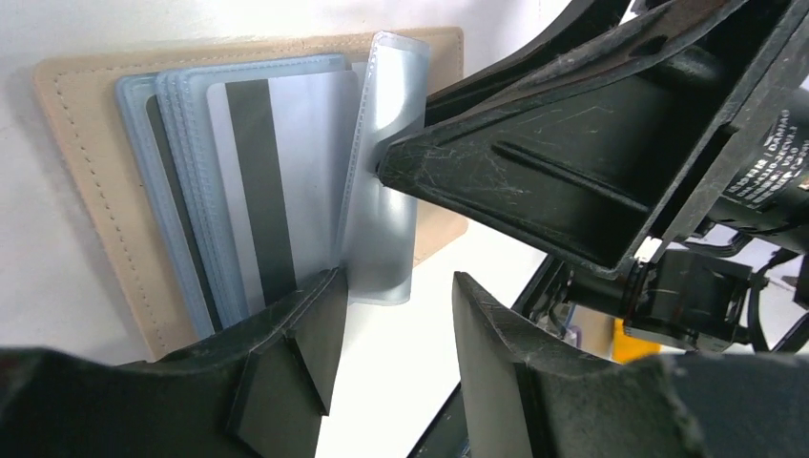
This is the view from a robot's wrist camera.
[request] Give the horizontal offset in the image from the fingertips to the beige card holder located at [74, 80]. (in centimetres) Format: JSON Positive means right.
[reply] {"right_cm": -7.1}
